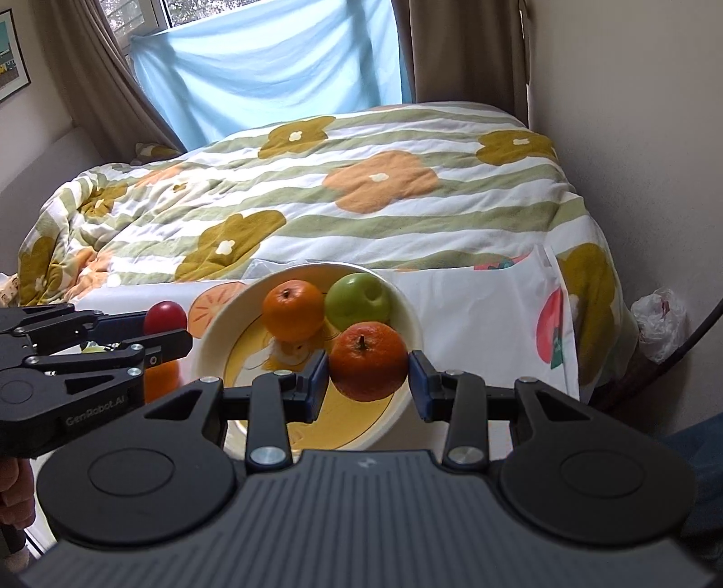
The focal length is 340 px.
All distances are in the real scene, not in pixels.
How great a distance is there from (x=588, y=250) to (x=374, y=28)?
49.97 inches

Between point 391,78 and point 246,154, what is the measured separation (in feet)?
2.441

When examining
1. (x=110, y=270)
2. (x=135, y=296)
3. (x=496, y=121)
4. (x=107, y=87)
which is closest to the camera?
(x=135, y=296)

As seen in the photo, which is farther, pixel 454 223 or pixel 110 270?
pixel 110 270

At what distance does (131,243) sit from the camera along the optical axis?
0.902m

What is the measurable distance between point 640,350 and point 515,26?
1151mm

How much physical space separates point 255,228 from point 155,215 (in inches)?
19.39

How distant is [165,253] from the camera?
0.827m

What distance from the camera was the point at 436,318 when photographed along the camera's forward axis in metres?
0.304

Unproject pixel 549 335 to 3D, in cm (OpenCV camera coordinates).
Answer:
(15.1, 4.6, 24.6)

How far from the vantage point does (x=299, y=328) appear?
0.282 m

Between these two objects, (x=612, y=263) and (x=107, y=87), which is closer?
(x=612, y=263)

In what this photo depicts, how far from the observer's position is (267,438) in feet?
0.210

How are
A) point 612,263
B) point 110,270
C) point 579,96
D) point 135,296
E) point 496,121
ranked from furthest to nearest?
1. point 496,121
2. point 110,270
3. point 579,96
4. point 612,263
5. point 135,296

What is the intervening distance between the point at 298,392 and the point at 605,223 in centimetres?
99.6

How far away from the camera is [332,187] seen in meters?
0.825

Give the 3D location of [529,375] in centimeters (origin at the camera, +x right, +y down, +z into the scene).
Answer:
(13.4, 7.8, 24.4)

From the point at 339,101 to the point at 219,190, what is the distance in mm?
765

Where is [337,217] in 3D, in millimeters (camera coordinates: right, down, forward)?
(-63, -138, 739)

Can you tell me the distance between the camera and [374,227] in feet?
2.305

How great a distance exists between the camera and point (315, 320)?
28.5 cm

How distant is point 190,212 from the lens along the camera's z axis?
3.037 ft

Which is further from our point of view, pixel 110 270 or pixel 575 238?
pixel 110 270
